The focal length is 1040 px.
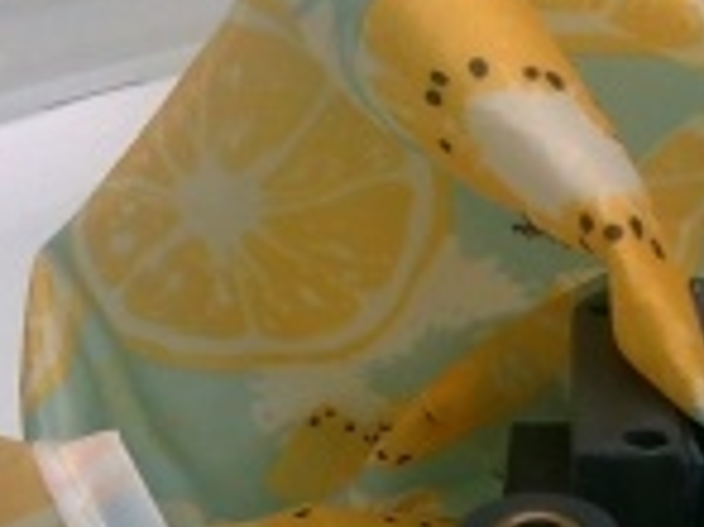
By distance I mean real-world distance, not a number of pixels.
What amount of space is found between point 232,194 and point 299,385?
0.087ft

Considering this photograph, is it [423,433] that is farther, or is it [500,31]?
[423,433]

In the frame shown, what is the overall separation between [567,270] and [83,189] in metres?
0.233

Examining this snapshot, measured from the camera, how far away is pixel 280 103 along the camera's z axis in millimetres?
126

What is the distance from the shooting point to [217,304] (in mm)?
144

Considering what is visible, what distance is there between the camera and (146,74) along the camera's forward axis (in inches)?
15.03

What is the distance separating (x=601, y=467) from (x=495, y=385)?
51mm

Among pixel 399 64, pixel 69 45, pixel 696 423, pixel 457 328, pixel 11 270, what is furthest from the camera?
pixel 69 45

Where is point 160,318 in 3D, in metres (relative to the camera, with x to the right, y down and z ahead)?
(-0.025, 0.008, 0.147)

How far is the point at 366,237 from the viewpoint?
0.128 meters

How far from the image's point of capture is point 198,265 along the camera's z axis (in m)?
0.143

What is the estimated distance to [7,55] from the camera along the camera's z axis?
35.9cm

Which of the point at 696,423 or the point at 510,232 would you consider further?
the point at 510,232

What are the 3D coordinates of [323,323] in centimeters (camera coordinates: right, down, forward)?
(-0.3, 0.8, 13.8)

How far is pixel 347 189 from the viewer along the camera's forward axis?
0.126 meters

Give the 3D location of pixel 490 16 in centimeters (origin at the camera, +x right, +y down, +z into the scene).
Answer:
(1.3, -2.4, 10.0)

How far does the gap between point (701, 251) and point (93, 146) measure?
0.238m

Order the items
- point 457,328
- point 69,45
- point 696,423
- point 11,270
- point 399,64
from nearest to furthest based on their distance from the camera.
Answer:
point 696,423 → point 399,64 → point 457,328 → point 11,270 → point 69,45

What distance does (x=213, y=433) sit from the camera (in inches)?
5.60

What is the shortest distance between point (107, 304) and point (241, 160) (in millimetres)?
31

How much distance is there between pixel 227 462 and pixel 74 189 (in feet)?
0.659

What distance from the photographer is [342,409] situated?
0.139 meters
